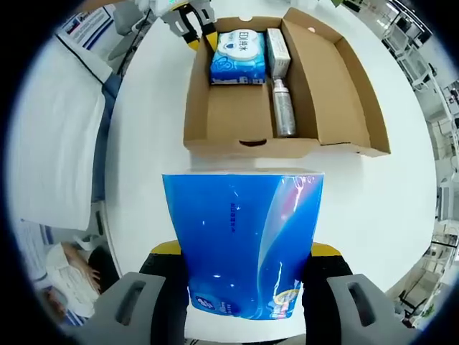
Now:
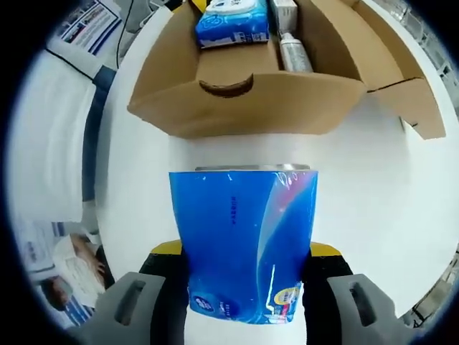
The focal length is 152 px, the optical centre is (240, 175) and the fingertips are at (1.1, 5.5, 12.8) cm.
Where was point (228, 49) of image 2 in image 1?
[232, 88]
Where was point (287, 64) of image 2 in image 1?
[277, 110]
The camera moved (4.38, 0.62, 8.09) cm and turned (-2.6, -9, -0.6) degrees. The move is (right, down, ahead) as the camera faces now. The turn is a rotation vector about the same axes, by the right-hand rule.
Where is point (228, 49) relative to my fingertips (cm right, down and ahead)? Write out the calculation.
In image 1: (232, 88)
Lens distortion: too large to triangulate
Depth ≈ 16.2 cm
Right of the camera ≈ -1.7 cm
Down from the camera ≈ -18.0 cm
From the fingertips = (right, down, depth) - fingertips = (-1.7, -18.0, 16.2) - (1.1, 5.5, 12.8) = (-2.8, -23.5, 3.4) cm
If I closed now, would that point be between the fingertips? no
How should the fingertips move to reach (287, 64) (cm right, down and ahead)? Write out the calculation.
In image 1: (277, 110)
Lens distortion: too large to triangulate
Depth ≈ 12.2 cm
Right of the camera ≈ 4.9 cm
Down from the camera ≈ -11.6 cm
From the fingertips = (right, down, depth) - fingertips = (4.9, -11.6, 12.2) - (1.1, 5.5, 12.8) = (3.8, -17.1, -0.6) cm
If I closed now, would that point be between the fingertips? no
